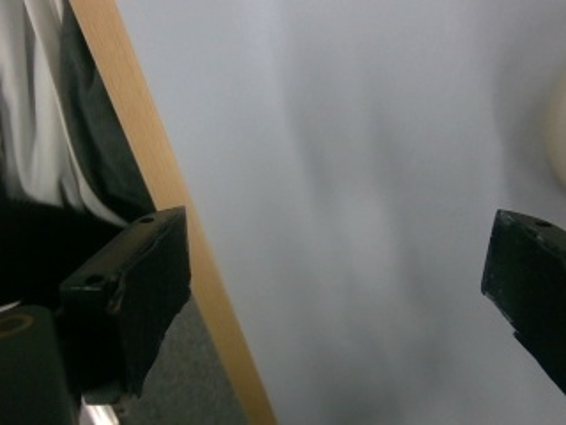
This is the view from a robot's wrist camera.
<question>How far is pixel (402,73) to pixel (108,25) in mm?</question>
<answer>125 millimetres</answer>
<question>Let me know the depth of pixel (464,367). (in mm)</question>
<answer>174 millimetres</answer>
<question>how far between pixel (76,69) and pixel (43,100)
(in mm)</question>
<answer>34 millimetres</answer>
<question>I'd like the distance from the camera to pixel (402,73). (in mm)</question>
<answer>142 millimetres</answer>
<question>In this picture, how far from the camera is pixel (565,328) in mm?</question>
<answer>66 millimetres</answer>
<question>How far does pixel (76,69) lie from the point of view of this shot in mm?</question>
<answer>216 millimetres</answer>
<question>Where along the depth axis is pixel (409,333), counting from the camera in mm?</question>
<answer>175 millimetres</answer>
